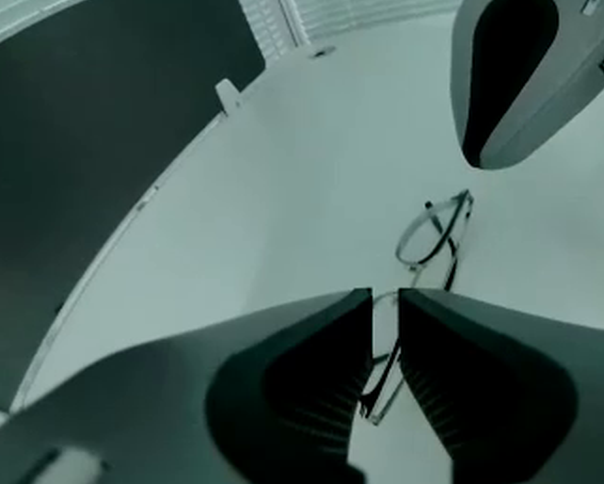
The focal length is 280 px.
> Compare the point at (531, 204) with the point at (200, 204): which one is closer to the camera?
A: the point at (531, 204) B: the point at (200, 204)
A
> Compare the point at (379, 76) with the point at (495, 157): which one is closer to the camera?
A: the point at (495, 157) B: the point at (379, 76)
A
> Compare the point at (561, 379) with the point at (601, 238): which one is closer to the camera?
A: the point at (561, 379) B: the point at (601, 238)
A
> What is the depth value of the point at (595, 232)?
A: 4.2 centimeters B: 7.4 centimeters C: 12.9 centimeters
C
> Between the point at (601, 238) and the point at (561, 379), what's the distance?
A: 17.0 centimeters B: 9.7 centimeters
A
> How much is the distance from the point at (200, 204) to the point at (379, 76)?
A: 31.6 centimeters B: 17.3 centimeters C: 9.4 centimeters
A
